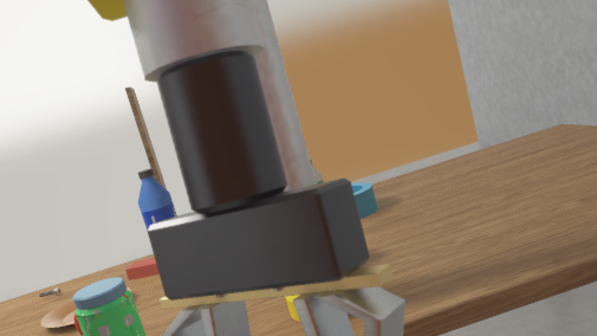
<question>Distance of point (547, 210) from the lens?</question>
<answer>98 cm</answer>
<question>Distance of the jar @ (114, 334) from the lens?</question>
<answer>73 cm</answer>
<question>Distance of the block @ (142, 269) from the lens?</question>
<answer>122 cm</answer>
